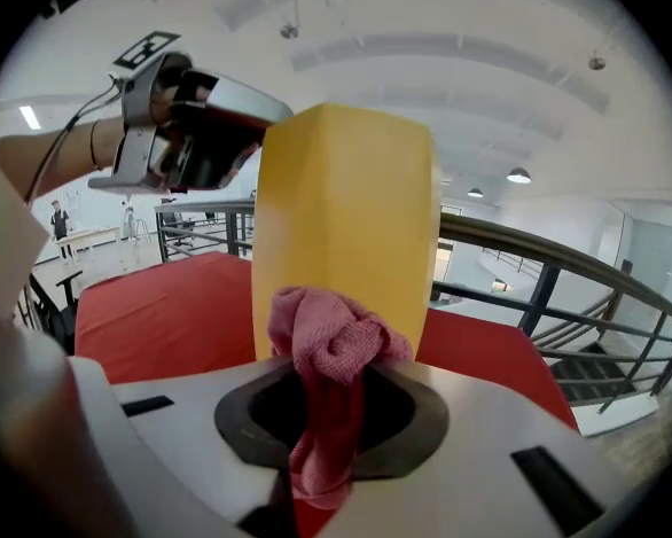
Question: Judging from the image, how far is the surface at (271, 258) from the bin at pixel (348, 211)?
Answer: Best guess: 0.064 meters.

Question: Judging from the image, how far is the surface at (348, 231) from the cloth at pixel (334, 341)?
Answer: I'd say 0.058 meters.

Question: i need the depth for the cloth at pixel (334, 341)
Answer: Its depth is about 0.084 meters.

